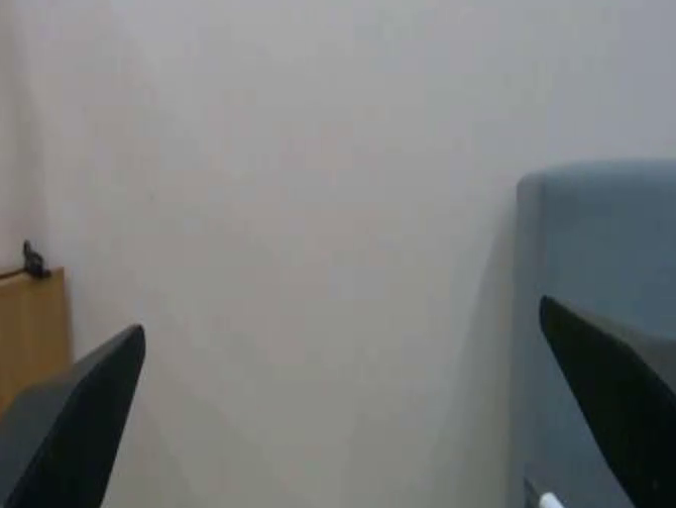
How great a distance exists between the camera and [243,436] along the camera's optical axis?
92.1 centimetres

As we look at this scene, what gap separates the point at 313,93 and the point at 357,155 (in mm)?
110

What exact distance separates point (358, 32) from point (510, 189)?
0.322 metres

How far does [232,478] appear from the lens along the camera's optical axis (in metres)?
0.929

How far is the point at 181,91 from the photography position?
2.863ft

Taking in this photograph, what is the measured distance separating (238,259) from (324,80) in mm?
280

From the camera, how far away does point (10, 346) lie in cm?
74.7

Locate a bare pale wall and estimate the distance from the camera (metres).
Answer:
[305,165], 0.872 metres

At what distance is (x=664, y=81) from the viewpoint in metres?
0.828

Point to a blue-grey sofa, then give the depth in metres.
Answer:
(649,244), 0.692 metres

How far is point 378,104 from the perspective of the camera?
0.856 meters

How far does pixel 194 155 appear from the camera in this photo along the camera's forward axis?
0.881 metres

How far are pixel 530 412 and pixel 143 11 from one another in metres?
0.810

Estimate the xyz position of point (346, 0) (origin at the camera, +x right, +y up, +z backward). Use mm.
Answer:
(12, 319, -843)

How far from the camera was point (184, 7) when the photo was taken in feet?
2.820

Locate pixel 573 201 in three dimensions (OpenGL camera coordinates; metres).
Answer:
(0.323, 0.054, -0.708)
